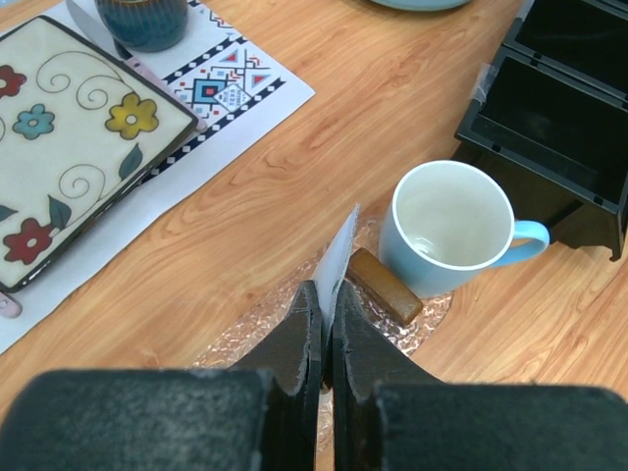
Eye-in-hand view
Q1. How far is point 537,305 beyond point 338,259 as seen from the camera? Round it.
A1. 24 centimetres

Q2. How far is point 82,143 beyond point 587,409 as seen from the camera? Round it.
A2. 36 centimetres

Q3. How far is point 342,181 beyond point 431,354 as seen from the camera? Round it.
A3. 6 centimetres

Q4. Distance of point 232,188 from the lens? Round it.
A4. 40 centimetres

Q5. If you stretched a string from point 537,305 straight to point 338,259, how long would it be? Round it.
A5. 31 centimetres

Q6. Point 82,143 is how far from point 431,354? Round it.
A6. 36 centimetres

